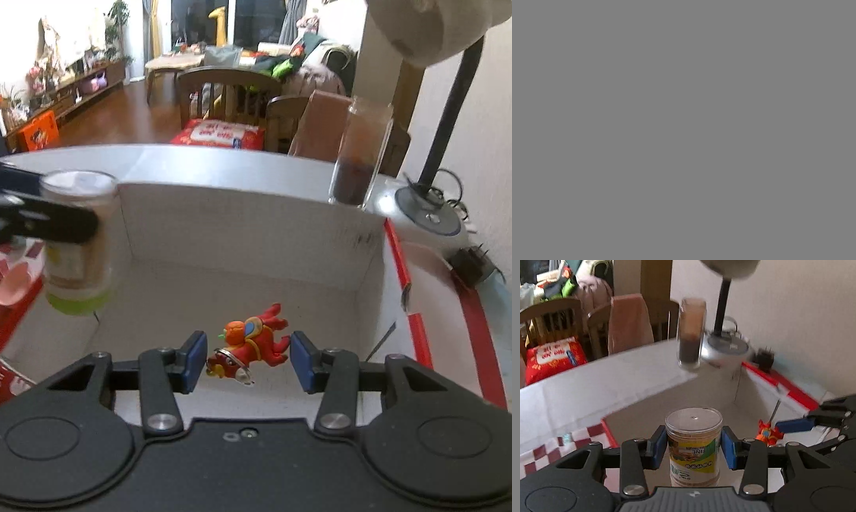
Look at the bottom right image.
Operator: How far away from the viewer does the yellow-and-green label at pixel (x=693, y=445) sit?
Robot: 5 inches.
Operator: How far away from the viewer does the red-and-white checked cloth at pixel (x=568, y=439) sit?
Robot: 12 inches.
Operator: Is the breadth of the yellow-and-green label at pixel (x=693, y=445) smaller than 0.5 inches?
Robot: No.
